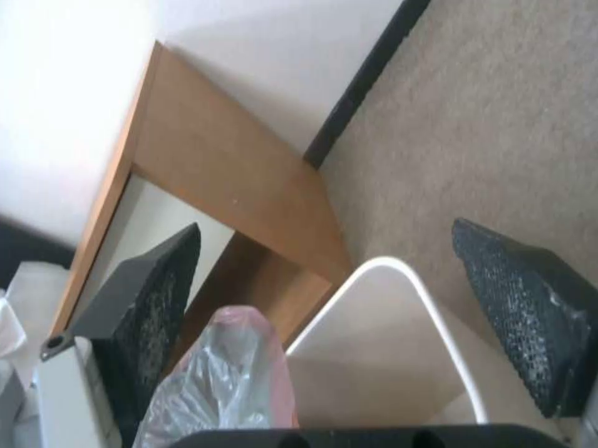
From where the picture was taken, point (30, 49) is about 55.9 cm away.
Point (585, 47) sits 42.4 cm from the camera.
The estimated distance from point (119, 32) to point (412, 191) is 61.0 cm.
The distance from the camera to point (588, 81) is 41.3 cm.
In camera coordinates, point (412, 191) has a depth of 58.4 cm.
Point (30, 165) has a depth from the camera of 66.0 cm.
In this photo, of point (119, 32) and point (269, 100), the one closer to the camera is point (119, 32).
